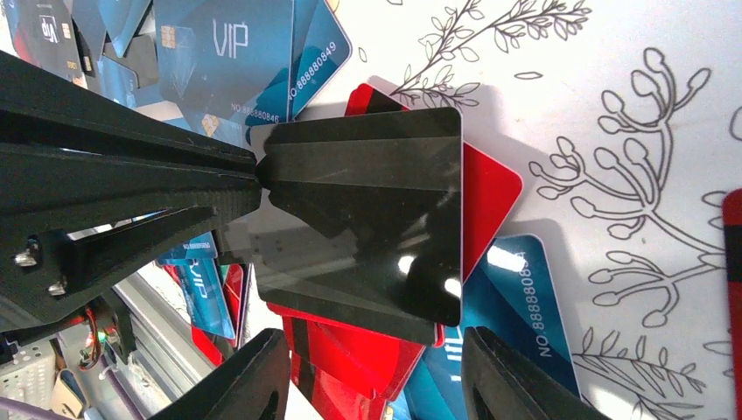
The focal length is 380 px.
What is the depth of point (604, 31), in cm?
7.1
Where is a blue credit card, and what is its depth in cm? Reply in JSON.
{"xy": [199, 282], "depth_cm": 20.4}
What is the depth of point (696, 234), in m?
0.071
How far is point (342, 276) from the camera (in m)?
0.119
